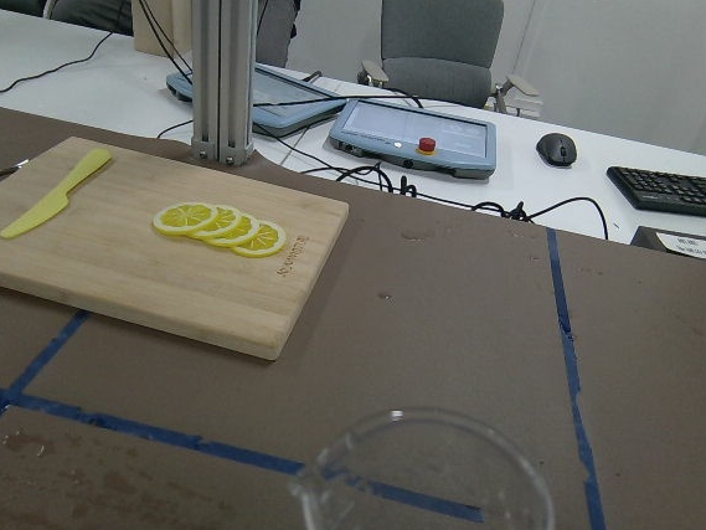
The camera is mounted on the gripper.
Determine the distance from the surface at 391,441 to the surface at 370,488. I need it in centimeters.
4.4 cm
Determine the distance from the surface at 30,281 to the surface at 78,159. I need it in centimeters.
20.6 cm
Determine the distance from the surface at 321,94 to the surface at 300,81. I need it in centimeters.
7.1 cm
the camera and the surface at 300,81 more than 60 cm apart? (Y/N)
Y
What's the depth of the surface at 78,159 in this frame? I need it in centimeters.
61.8 cm
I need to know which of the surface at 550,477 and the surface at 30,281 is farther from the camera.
the surface at 30,281
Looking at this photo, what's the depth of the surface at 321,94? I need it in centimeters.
114.2 cm
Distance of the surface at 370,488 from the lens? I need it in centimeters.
36.0 cm
